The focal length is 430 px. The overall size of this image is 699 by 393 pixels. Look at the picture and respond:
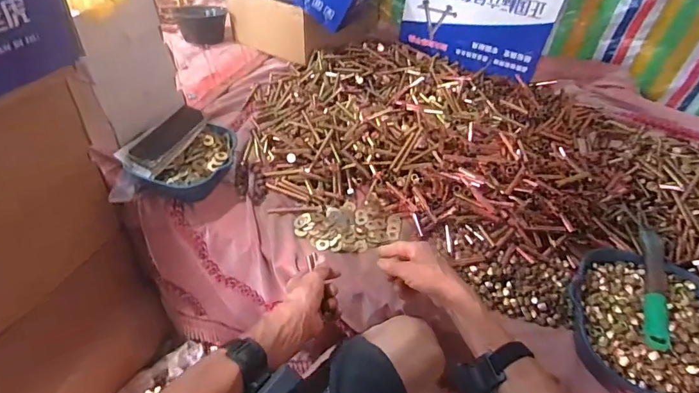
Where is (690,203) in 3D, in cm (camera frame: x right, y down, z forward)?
(67.5, 1.4, 85.1)

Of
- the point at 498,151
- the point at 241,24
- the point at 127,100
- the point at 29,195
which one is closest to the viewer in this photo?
the point at 29,195

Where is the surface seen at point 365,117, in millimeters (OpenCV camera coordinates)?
(32, -161, 872)

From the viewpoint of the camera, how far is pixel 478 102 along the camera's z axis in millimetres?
1102

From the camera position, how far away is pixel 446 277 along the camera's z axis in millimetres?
579

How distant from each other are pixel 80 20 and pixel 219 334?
2.245 ft

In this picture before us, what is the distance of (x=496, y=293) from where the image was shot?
716 mm

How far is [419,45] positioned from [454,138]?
0.497 m

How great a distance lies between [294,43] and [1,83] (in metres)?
0.717

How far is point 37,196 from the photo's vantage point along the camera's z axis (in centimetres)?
70.4

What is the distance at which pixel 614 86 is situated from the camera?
3.922 feet

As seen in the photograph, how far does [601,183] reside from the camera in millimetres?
882

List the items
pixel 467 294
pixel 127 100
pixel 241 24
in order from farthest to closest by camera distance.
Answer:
pixel 241 24 > pixel 127 100 > pixel 467 294

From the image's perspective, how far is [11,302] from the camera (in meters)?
0.711

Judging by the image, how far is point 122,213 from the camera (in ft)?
2.800

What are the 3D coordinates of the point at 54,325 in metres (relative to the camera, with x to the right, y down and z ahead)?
(-0.611, 0.267, 0.887)

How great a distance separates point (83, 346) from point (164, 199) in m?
0.422

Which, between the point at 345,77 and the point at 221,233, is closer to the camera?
the point at 221,233

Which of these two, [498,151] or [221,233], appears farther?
[498,151]

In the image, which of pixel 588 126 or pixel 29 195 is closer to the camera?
pixel 29 195

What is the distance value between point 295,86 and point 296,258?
0.517m

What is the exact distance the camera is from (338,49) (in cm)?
117.6

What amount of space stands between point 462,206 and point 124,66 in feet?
2.146
